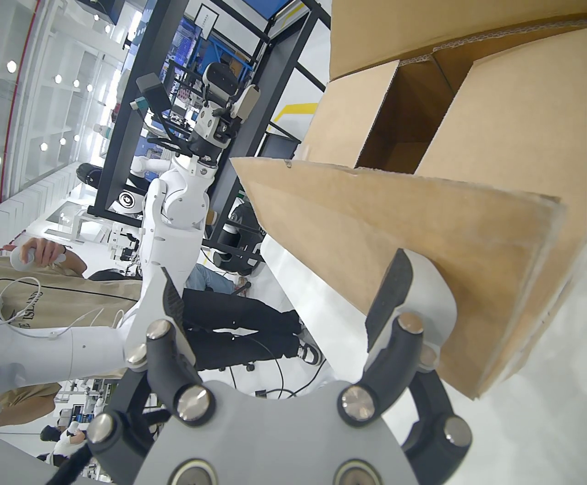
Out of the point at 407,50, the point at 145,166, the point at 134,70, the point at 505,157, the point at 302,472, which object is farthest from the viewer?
the point at 145,166

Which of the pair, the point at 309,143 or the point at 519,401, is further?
the point at 309,143

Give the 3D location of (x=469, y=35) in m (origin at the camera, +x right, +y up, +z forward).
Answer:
(0.145, 0.169, 0.148)

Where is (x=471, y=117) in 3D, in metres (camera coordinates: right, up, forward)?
(0.130, 0.093, 0.141)

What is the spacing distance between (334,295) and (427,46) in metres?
0.365

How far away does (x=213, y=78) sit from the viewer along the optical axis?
362mm

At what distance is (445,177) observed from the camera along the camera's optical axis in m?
0.148

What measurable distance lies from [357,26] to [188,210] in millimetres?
373

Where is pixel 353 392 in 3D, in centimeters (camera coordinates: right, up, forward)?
(1.9, -3.8, 6.0)

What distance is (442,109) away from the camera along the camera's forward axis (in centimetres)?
23.2

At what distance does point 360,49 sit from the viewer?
9.56 inches

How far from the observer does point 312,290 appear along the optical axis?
1.512 feet

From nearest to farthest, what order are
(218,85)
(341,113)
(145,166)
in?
(341,113)
(218,85)
(145,166)

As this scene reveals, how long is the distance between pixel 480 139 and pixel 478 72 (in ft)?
0.190

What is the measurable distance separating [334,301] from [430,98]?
332 millimetres

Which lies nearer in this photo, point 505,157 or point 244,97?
point 505,157

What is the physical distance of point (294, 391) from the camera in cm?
126.5

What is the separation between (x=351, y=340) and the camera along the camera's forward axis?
1.207 feet

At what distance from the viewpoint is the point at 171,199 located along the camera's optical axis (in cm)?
38.9

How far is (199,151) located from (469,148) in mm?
367

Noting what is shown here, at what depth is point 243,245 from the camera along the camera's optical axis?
1.680 meters

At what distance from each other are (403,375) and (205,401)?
0.056 meters

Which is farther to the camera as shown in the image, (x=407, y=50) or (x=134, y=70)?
(x=134, y=70)
